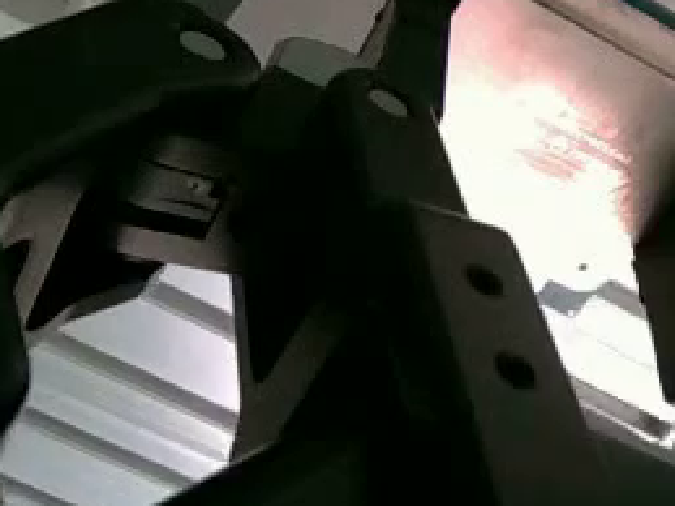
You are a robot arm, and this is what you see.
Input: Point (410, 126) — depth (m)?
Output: About 0.107 m
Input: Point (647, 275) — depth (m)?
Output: About 0.150 m
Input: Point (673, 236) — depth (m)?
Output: About 0.146 m
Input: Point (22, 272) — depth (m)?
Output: About 0.095 m
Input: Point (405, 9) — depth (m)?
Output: About 0.132 m
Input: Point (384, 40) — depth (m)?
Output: About 0.127 m
